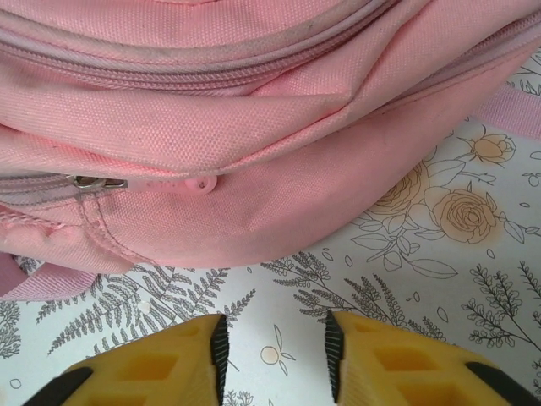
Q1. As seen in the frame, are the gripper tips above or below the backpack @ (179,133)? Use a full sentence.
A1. The gripper tips appear below the backpack @ (179,133) in the frame.

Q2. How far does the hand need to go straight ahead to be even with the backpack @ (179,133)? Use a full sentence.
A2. The fingertips would draw level with the backpack after a forward move of 19 millimeters.

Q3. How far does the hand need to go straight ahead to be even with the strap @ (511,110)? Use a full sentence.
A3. The along-axis distance from the fingertips to the strap @ (511,110) works out to 104 millimeters.

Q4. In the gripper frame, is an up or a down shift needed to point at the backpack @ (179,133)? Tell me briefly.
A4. It's up.

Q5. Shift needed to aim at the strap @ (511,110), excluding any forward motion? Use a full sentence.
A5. Aiming the tool tip at the strap @ (511,110) without moving forward requires 124 millimeters to the right and 43 millimeters up.

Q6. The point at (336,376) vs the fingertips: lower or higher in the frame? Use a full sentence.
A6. In the frame, the point at (336,376) appears lower than the fingertips.

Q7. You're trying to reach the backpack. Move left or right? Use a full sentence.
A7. In this image, the backpack sits on the gripper's left.

